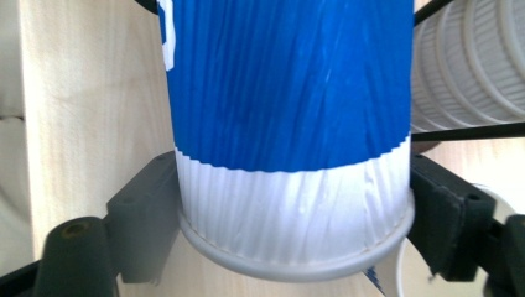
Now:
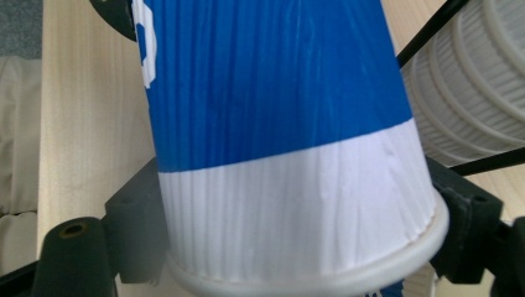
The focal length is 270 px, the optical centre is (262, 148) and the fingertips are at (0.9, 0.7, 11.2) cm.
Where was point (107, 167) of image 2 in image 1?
[98, 82]
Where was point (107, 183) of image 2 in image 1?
[98, 99]
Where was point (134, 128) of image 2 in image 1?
[128, 42]
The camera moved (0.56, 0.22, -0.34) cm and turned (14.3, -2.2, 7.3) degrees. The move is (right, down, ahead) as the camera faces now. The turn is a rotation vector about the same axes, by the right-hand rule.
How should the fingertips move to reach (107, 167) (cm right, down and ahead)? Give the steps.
Match in image 1: (98, 82)
Lens distortion: small
Corrected for the turn = (98, 82) rotated by (-14.3, 2.2, -7.3) degrees = (112, 171)
Shift in x = 112 - 107 = 5 px, too small to triangulate
Depth by eye ≈ 19.8 cm
Right of the camera = (x - centre x) * depth / focal length = (107 - 262) * 19.8 / 270 = -11.4 cm
Down from the camera = (y - centre y) * depth / focal length = (167 - 148) * 19.8 / 270 = 1.4 cm
Offset = (right, down, depth) - fingertips = (-11.4, 1.4, 19.8) - (0.9, 0.7, 11.2) = (-12.3, 0.7, 8.6) cm
Between the fingers? no
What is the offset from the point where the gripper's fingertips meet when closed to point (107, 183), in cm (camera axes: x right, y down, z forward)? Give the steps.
Match in image 1: (98, 99)
Lens distortion: small
Corrected for the turn = (98, 99) rotated by (-14.3, 2.2, -7.3) degrees = (112, 187)
Shift in x = 112 - 107 = 5 px, too small to triangulate
Depth by eye ≈ 19.5 cm
Right of the camera = (x - centre x) * depth / focal length = (107 - 262) * 19.5 / 270 = -11.2 cm
Down from the camera = (y - centre y) * depth / focal length = (183 - 148) * 19.5 / 270 = 2.5 cm
Offset = (right, down, depth) - fingertips = (-11.2, 2.5, 19.5) - (0.9, 0.7, 11.2) = (-12.1, 1.8, 8.3) cm
Between the fingers? no
